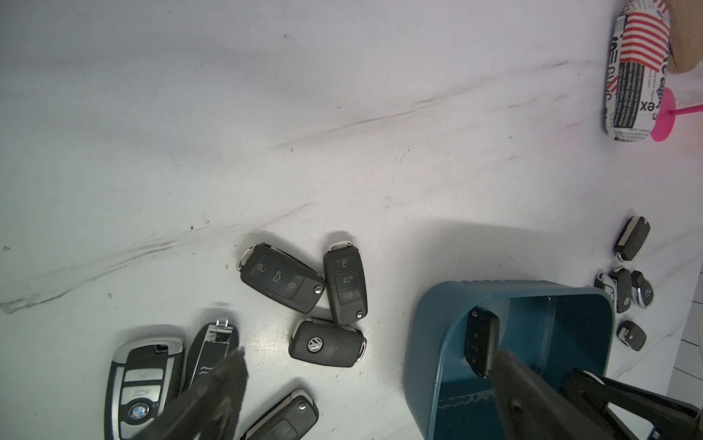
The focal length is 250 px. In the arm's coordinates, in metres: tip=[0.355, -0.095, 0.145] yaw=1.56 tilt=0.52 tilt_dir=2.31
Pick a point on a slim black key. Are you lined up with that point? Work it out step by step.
Slim black key: at (274, 274)
Going straight down, the gripper lands at: (305, 269)
Gap right in the picture ≈ -0.024 m
Gap up in the picture ≈ 0.000 m
Picture right, in the arm's axes = (cos(yaw), sin(yaw)) = (cos(1.56), sin(1.56)) = (0.011, 1.000)
Picture up, in the arm's axes = (-sin(yaw), cos(yaw)) = (-1.000, 0.011)
Move = gap right * picture right + gap up * picture up = -0.024 * (0.011, 1.000) + 0.000 * (-1.000, 0.011) = (0.000, -0.024) m
Target = tip + move = (0.355, -0.095) + (0.000, -0.024) = (0.355, -0.119) m
Length of the move = sqrt(0.000^2 + (-0.024)^2) = 0.024 m
Lined up (within 0.02 m)? 0.024 >= 0.02, so no
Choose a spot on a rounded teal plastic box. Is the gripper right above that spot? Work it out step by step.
Rounded teal plastic box: at (557, 321)
Going straight down, the gripper lands at: (305, 269)
Gap right in the picture ≈ 0.319 m
Gap up in the picture ≈ -0.103 m
Picture right, in the arm's axes = (cos(yaw), sin(yaw)) = (cos(1.56), sin(1.56)) = (0.011, 1.000)
Picture up, in the arm's axes = (-sin(yaw), cos(yaw)) = (-1.000, 0.011)
Move = gap right * picture right + gap up * picture up = 0.319 * (0.011, 1.000) + (-0.103) * (-1.000, 0.011) = (0.107, 0.318) m
Target = tip + move = (0.355, -0.095) + (0.107, 0.318) = (0.462, 0.223) m
Length of the move = sqrt(0.107^2 + 0.318^2) = 0.336 m
Lined up (within 0.02 m)? 0.336 >= 0.02, so no
